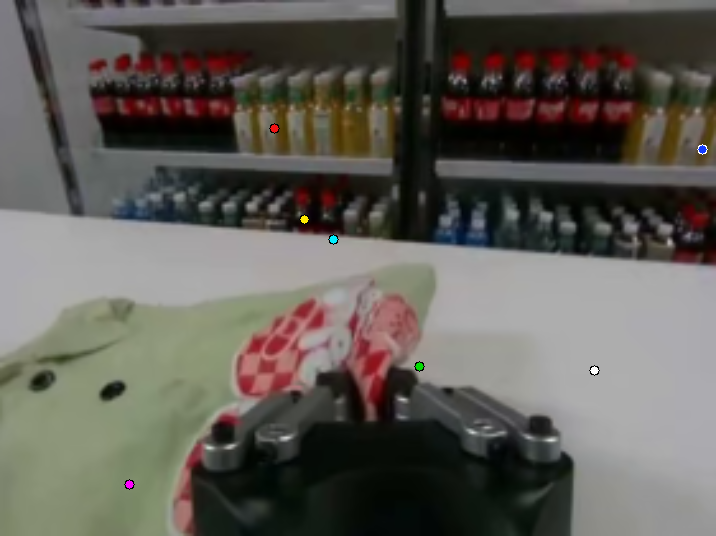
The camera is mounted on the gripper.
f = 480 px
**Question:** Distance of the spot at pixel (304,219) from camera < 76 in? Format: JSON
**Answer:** {"value": true}

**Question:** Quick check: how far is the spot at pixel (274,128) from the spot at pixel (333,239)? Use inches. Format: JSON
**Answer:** {"value_in": 32.9}

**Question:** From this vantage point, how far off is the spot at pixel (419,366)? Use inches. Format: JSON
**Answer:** {"value_in": 13.7}

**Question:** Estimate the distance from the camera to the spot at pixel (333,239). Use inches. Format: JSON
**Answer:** {"value_in": 21.1}

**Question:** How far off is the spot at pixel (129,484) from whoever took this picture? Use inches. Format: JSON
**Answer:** {"value_in": 9.7}

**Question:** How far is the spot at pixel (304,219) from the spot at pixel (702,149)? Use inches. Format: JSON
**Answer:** {"value_in": 38.0}

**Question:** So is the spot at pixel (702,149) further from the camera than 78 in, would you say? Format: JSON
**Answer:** {"value": false}

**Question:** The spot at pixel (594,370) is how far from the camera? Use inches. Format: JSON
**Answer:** {"value_in": 13.4}

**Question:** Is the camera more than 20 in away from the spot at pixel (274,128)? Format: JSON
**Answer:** {"value": true}

